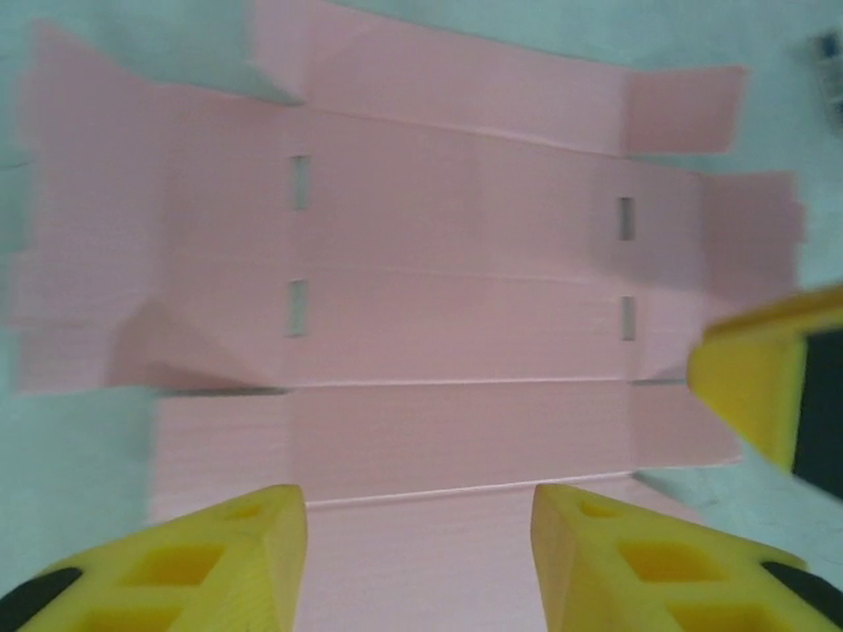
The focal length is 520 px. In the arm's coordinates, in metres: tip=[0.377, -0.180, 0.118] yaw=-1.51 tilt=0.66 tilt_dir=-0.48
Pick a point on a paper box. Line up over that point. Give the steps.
Paper box: pixel (448, 262)
Spot straight below the gripper: (313, 443)
Gap right in the image ≈ 0.052 m
Gap up in the image ≈ 0.068 m
Image right, in the arm's axes = (cos(yaw), sin(yaw)) = (cos(-1.51), sin(-1.51)) = (0.061, -0.998)
Image up, in the arm's axes = (-sin(yaw), cos(yaw)) = (0.998, 0.061)
Move = gap right * image right + gap up * image up = 0.052 * (0.061, -0.998) + 0.068 * (0.998, 0.061) = (0.071, -0.048) m
New position = tip + move = (0.377, -0.180) + (0.071, -0.048) = (0.448, -0.228) m
Distance to move = sqrt(0.071^2 + (-0.048)^2) = 0.086 m
Lined up before the move (within 0.02 m)? 0.086 >= 0.02, so no
